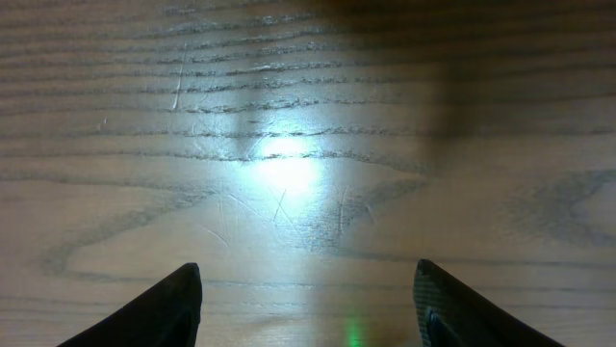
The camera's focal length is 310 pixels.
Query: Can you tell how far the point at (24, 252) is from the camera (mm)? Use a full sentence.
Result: In camera coordinates, the point at (24, 252) has a depth of 153 millimeters.
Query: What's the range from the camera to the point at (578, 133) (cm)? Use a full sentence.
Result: The distance between the lens and the point at (578, 133) is 10.7 centimeters.
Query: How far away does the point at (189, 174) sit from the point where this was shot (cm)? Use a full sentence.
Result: In camera coordinates, the point at (189, 174) has a depth of 12.3 centimeters.
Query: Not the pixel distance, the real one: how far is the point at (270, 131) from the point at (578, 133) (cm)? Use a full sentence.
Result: Going straight from the point at (270, 131) to the point at (578, 133) covers 10.7 centimeters.
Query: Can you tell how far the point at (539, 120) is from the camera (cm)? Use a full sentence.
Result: In this image, the depth of the point at (539, 120) is roughly 10.5 centimeters.
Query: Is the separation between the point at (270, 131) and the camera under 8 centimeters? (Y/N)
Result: N
